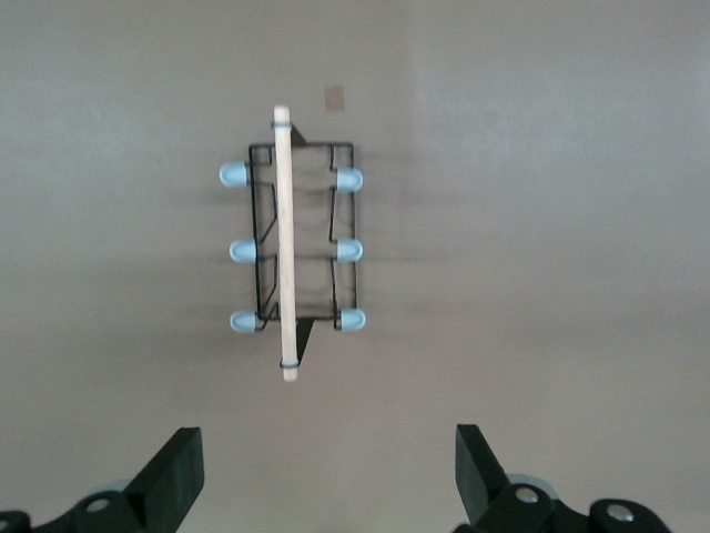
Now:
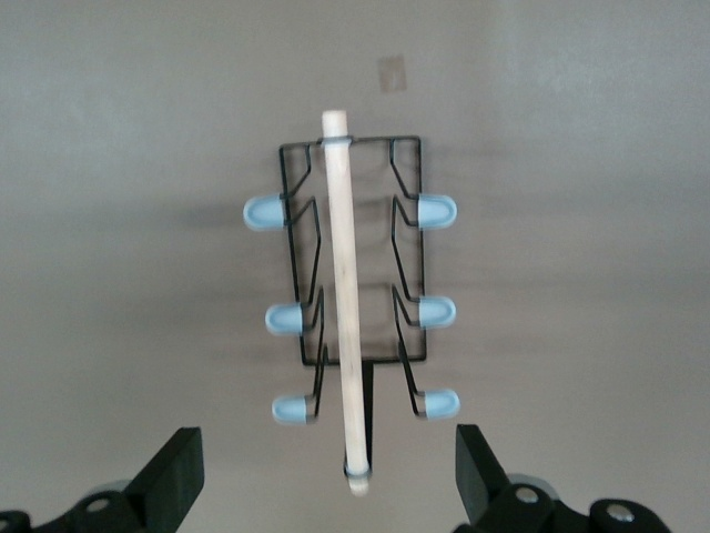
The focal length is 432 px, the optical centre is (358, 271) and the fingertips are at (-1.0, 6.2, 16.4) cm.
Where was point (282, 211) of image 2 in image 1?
[246, 175]
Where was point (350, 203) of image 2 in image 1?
[290, 168]
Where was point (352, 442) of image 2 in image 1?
[286, 340]
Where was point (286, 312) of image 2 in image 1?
[245, 246]
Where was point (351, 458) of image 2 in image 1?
[285, 353]
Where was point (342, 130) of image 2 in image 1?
[286, 119]
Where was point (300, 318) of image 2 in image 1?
[254, 249]
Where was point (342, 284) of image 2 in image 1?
[282, 222]
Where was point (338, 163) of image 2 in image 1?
[283, 140]
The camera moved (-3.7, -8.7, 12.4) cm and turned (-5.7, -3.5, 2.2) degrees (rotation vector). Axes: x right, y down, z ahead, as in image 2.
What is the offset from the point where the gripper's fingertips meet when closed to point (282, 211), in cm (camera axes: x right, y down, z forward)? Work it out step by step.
Match in image 1: (246, 175)
Lens distortion: small
With the camera's turn undone = (246, 175) rotated by (5.7, 3.5, -2.2) degrees = (267, 134)
Parallax in y = 134 - 211 = -77 px
Pixels from centre = 134 - 271 = -137 px
Depth = (focal length * move down - pixels from centre * move ahead) / parallax = (432 * (-8.7) - (-137) * 12.4) / (-77) = (-3758.4 - (-1698.8)) / (-77) = -2059.6 / (-77) = 26.7 cm
Right of the camera = (x - centre x) * depth / focal length = (282 - 358) * 26.7 / 432 = -4.7 cm
Down from the camera = (y - centre y) * depth / focal length = (211 - 271) * 26.7 / 432 = -3.7 cm
Offset = (right, down, depth) - fingertips = (-4.7, -3.7, 26.7) - (-1.0, 6.2, 16.4) = (-3.7, -9.9, 10.3) cm
If I closed now, would that point be between the fingertips? no
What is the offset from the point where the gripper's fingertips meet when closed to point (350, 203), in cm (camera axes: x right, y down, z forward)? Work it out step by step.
Match in image 1: (290, 168)
Lens distortion: small
With the camera's turn undone = (290, 168) rotated by (5.7, 3.5, -2.2) degrees = (310, 125)
Parallax in y = 125 - 203 = -78 px
Pixels from centre = 125 - 271 = -146 px
Depth = (focal length * move down - pixels from centre * move ahead) / parallax = (432 * (-8.7) - (-146) * 12.4) / (-78) = (-3758.4 - (-1810.4)) / (-78) = -1948 / (-78) = 25.0 cm
Right of the camera = (x - centre x) * depth / focal length = (350 - 358) * 25.0 / 432 = -0.5 cm
Down from the camera = (y - centre y) * depth / focal length = (203 - 271) * 25.0 / 432 = -3.9 cm
Offset = (right, down, depth) - fingertips = (-0.5, -3.9, 25.0) - (-1.0, 6.2, 16.4) = (0.5, -10.1, 8.6) cm
If I closed now, would that point be between the fingertips? no
